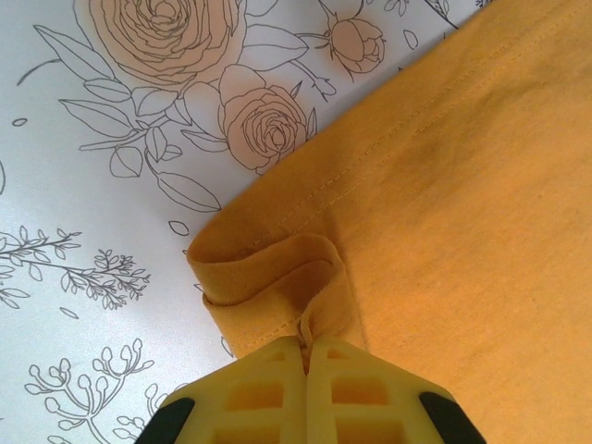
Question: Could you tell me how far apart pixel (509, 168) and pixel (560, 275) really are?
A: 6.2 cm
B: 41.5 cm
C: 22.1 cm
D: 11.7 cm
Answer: A: 6.2 cm

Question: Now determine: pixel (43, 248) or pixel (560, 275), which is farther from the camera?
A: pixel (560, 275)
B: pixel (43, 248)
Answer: A: pixel (560, 275)

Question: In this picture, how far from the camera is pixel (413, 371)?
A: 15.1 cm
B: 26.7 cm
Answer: A: 15.1 cm

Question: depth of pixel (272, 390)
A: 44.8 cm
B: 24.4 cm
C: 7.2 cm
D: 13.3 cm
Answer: C: 7.2 cm

